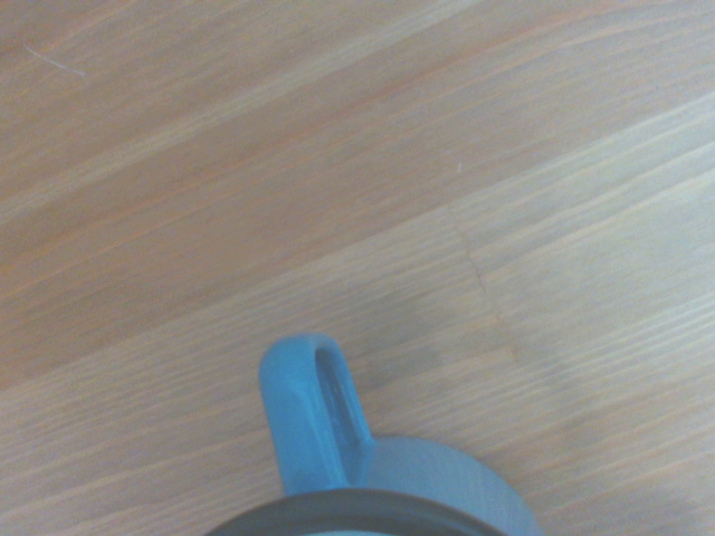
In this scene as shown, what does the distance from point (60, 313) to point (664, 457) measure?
0.172 meters

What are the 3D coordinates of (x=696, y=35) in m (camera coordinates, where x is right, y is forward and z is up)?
(0.090, 0.179, 0.064)

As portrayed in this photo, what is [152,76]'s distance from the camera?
0.199 m

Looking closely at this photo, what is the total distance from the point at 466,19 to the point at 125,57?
9.9 centimetres

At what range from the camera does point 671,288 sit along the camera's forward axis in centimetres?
17.8

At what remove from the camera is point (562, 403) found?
18.0cm

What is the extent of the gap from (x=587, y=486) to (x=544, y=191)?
7.9 cm

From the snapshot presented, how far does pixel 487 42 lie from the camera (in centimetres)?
18.6

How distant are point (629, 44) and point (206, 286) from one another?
13.3cm

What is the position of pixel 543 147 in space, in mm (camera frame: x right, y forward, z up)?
(51, 184, 35)

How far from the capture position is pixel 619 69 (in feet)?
0.596

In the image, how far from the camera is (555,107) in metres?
0.183

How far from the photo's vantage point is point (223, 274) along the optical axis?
194 mm

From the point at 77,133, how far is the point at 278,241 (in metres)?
0.069

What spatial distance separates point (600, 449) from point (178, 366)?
0.387ft

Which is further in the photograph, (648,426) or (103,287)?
(103,287)

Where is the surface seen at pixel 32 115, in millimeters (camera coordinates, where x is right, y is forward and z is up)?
(-96, 203, 48)

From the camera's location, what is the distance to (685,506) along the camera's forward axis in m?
0.175

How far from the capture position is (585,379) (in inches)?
7.08
